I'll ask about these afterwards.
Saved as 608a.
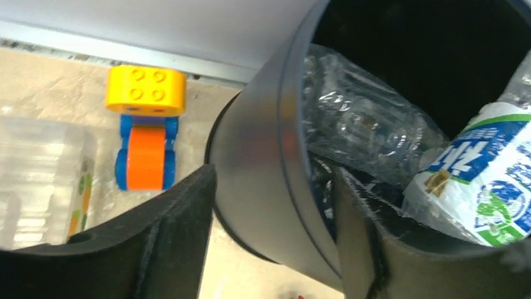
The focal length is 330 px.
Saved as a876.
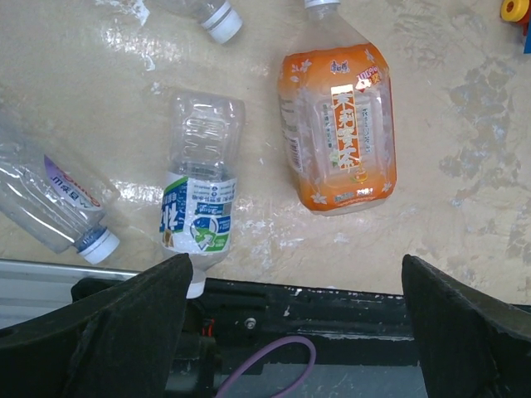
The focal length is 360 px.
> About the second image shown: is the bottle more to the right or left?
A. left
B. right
A
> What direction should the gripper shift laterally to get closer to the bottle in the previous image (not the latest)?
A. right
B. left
A
